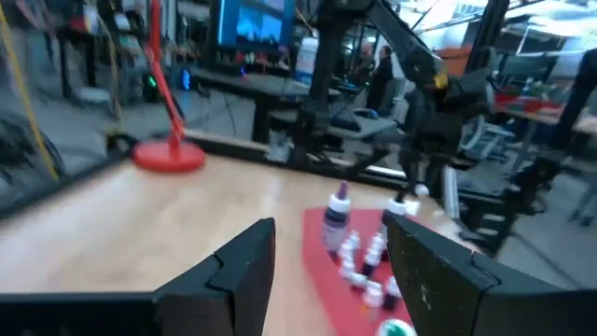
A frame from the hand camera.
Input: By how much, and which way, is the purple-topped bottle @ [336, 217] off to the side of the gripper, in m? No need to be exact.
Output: Right: 0.04 meters
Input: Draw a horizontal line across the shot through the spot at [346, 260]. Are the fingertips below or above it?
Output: Above
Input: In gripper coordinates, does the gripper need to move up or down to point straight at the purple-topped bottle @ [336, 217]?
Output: Down
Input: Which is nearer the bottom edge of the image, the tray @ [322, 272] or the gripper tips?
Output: The tray @ [322, 272]
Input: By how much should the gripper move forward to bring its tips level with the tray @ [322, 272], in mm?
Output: Approximately 209 millimeters
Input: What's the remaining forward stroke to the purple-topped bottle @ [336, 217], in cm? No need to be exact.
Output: Approximately 27 centimeters
